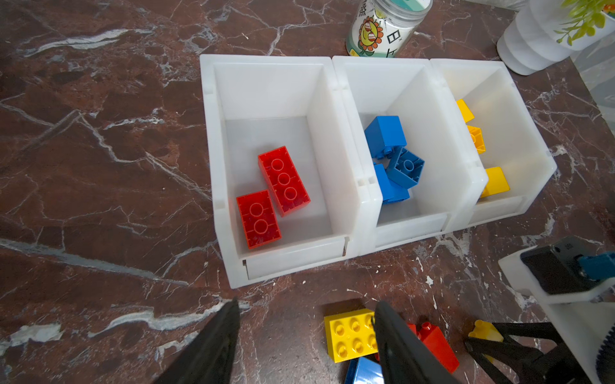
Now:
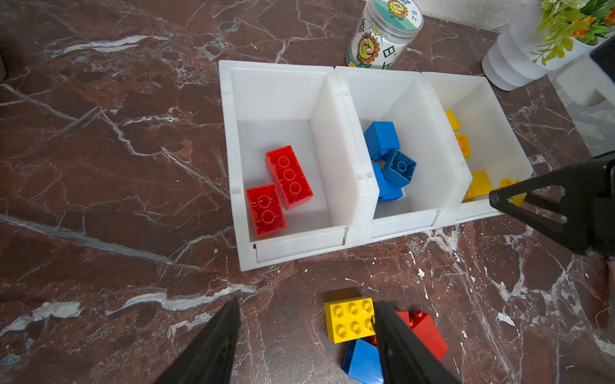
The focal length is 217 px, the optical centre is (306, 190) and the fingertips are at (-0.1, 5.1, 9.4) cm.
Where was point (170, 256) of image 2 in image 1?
[157, 271]
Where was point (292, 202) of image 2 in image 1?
[288, 209]
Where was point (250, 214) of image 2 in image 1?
[240, 225]
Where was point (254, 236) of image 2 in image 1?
[245, 250]
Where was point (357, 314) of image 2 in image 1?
[359, 330]
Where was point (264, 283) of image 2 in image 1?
[258, 297]
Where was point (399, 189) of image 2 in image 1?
[405, 190]
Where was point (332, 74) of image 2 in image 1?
[328, 66]
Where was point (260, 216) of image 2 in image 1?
[252, 225]
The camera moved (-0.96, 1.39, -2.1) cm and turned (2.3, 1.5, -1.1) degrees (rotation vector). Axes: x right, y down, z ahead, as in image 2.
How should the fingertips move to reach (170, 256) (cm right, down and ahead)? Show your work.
Same point in image 1: (157, 271)
Lens distortion: small
Without the rotation = (157, 271) rotated by (-2.3, -1.5, 1.1) degrees = (144, 280)
Parallax in x = 144 - 170 = -26 px
Pixels from centre = 144 - 306 = -162 px
Depth = (focal length · move right - pixels from centre · move ahead) / parallax = (217 · (-0.96) - (-162) · (-2.1)) / (-26) = (-208.32 - 340.2) / (-26) = -548.52 / (-26) = 21.1 cm
Right of the camera ≈ -13.2 cm
Down from the camera ≈ 6.0 cm
Offset = (right, down, depth) - fingertips = (-13.2, 6.0, 21.1) - (-0.1, 5.1, 9.4) = (-13.1, 0.9, 11.7) cm
Between the fingers? no
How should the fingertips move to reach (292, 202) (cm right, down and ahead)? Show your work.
Same point in image 1: (288, 209)
Lens distortion: small
Without the rotation = (288, 209) rotated by (-2.3, -1.5, 1.1) degrees = (282, 217)
Parallax in y = 217 - 202 = 15 px
Pixels from centre = 217 - 190 = 27 px
Depth = (focal length · move down - pixels from centre · move ahead) / parallax = (217 · 1.39 - 27 · (-2.1)) / 15 = (301.63 - (-56.7)) / 15 = 358.33 / 15 = 23.9 cm
Right of the camera = (x - centre x) · depth / focal length = (292 - 306) · 23.9 / 217 = -1.5 cm
Down from the camera = (y - centre y) · depth / focal length = (202 - 190) · 23.9 / 217 = 1.3 cm
Offset = (right, down, depth) - fingertips = (-1.5, 1.3, 23.9) - (-0.1, 5.1, 9.4) = (-1.4, -3.8, 14.5) cm
Between the fingers? no
